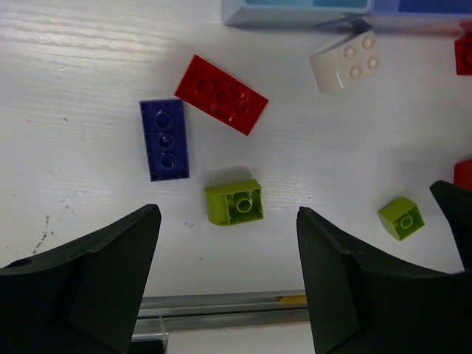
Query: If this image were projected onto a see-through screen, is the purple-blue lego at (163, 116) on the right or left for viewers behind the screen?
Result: right
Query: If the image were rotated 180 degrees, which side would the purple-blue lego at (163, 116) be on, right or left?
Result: right
